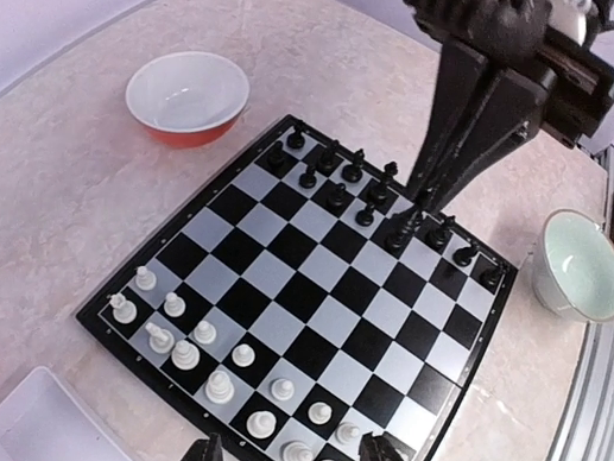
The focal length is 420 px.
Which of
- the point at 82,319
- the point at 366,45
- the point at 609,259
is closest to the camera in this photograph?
the point at 82,319

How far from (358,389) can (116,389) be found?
180 mm

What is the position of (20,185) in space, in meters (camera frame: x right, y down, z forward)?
(-0.279, -0.047, 0.344)

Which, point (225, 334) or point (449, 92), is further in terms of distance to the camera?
point (225, 334)

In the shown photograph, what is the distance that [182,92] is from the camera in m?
0.407

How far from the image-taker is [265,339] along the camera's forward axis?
30.1cm

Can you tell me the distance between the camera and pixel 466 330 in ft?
1.096

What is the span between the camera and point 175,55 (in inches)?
15.30

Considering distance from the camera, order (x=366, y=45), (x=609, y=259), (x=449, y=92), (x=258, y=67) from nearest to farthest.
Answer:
(x=449, y=92), (x=609, y=259), (x=258, y=67), (x=366, y=45)

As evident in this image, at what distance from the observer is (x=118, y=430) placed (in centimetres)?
25.9

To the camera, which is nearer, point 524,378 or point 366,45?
point 524,378

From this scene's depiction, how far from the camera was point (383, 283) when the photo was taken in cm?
34.2

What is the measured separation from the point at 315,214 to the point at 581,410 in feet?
1.078

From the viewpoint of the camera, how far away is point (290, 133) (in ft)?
1.344

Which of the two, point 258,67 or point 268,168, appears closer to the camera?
point 268,168

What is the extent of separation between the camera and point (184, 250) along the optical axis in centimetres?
32.5

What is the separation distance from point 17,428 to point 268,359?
206 millimetres

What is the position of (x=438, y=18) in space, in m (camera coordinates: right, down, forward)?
(0.034, -0.054, 0.095)

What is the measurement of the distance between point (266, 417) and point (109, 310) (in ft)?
0.462

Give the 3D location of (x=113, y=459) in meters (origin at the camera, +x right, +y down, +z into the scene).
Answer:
(-0.137, 0.163, 0.246)

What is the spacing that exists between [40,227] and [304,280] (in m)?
0.242

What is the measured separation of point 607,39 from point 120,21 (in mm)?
706

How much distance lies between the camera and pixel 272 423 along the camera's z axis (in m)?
0.258
